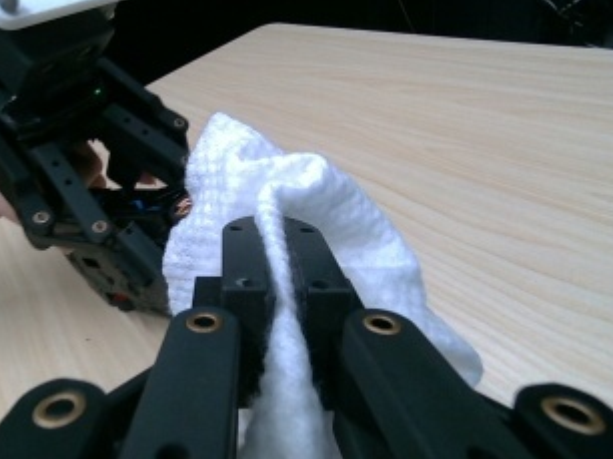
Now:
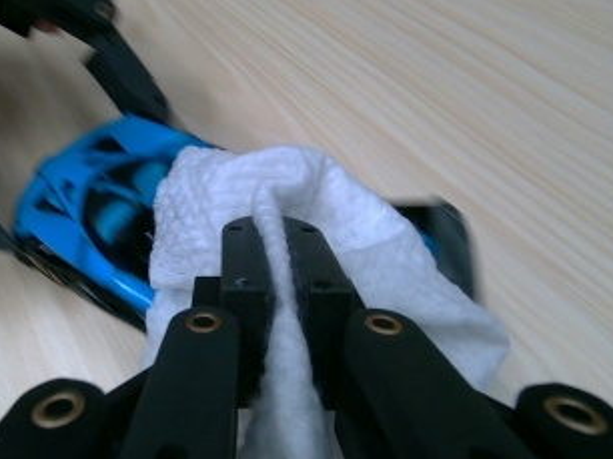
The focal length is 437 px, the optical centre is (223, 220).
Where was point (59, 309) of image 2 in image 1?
hidden
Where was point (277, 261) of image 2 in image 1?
moved
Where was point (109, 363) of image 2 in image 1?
hidden
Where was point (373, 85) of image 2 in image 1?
hidden
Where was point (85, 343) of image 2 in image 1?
hidden
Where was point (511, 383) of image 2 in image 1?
hidden
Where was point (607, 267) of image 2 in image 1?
[454, 327]
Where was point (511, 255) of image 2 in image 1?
hidden
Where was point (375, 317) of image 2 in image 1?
on the gripper
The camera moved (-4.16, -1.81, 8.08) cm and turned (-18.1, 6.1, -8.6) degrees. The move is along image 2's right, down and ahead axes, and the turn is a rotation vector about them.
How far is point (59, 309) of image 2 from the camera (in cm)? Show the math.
Same point in image 1: hidden, so can't triangulate
Estimated depth ≈ 15.0 cm
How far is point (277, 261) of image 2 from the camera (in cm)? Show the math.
Same point in image 1: it moved, so can't triangulate
Estimated depth ≈ 9.2 cm
